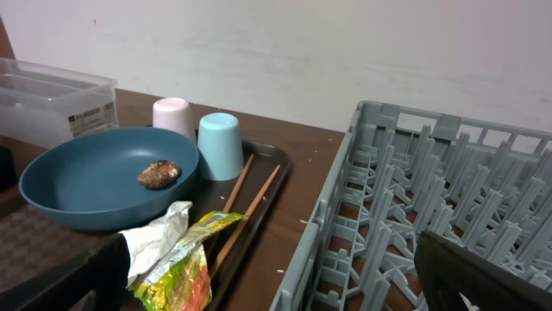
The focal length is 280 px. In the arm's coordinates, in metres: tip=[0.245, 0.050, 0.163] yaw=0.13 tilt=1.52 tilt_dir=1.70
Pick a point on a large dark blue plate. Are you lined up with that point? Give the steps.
Large dark blue plate: pixel (79, 185)
Where the gripper would land if lowered vertically: below the image
Error right in the image: about -0.259 m
Error up in the image: about 0.244 m
Image right, in the arm's axes = (cos(yaw), sin(yaw)) = (cos(0.13), sin(0.13)) = (0.992, 0.130)
Image up, in the arm's axes = (-sin(yaw), cos(yaw)) = (-0.130, 0.992)
Move = error right * image right + error up * image up = -0.259 * (0.992, 0.130) + 0.244 * (-0.130, 0.992) = (-0.289, 0.208) m
Goal = tip + move = (0.245, 0.050) + (-0.289, 0.208) = (-0.044, 0.258) m
Length of the move = sqrt((-0.289)^2 + 0.208^2) = 0.356 m
Lined up (within 0.02 m)? 0.356 >= 0.02, so no
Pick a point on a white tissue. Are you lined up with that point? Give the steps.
White tissue: pixel (152, 238)
Where the gripper would land if lowered vertically: below the image
Error right in the image: about -0.112 m
Error up in the image: about 0.131 m
Image right, in the arm's axes = (cos(yaw), sin(yaw)) = (cos(0.13), sin(0.13)) = (0.992, 0.130)
Image up, in the arm's axes = (-sin(yaw), cos(yaw)) = (-0.130, 0.992)
Move = error right * image right + error up * image up = -0.112 * (0.992, 0.130) + 0.131 * (-0.130, 0.992) = (-0.128, 0.115) m
Goal = tip + move = (0.245, 0.050) + (-0.128, 0.115) = (0.117, 0.165) m
Length of the move = sqrt((-0.128)^2 + 0.115^2) = 0.172 m
Lined up (within 0.02 m)? 0.172 >= 0.02, so no
